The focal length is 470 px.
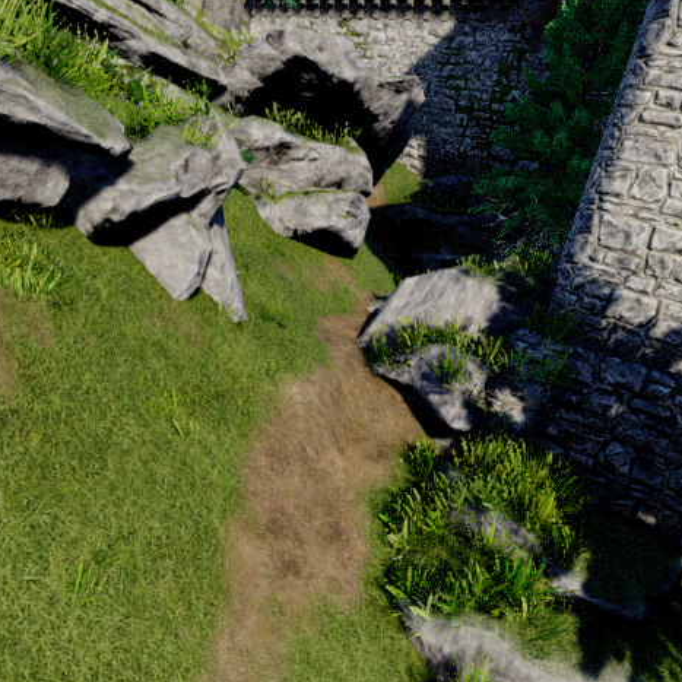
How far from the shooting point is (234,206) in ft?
39.1

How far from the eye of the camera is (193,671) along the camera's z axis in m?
4.61

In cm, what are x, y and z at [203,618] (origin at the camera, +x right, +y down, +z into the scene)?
(-143, 295, 496)

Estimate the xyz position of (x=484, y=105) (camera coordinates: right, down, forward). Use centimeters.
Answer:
(694, -1117, 2247)

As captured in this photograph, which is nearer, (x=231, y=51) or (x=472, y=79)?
(x=231, y=51)

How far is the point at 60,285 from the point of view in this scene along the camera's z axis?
6324 mm

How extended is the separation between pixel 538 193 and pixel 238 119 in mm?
9174

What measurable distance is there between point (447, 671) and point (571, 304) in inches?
262

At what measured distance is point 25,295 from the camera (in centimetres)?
593

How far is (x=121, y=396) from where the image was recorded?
240 inches

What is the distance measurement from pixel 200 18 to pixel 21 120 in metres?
10.9

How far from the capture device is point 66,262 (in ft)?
21.9

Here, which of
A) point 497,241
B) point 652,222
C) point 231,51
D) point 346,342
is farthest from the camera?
point 497,241

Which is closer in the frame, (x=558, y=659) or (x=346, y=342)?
(x=558, y=659)

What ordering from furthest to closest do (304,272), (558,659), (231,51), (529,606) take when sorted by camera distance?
(231,51) > (304,272) > (529,606) > (558,659)

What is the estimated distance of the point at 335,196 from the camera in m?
13.6

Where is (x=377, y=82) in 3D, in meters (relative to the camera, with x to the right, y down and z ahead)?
(1.21, -7.88, 14.82)

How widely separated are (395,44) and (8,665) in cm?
2817

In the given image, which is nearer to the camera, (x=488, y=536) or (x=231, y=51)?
(x=488, y=536)

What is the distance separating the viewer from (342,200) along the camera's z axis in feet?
45.0

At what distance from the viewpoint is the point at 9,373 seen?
17.2ft

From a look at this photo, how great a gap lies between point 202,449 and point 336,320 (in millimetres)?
5944

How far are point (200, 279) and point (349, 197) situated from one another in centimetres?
733
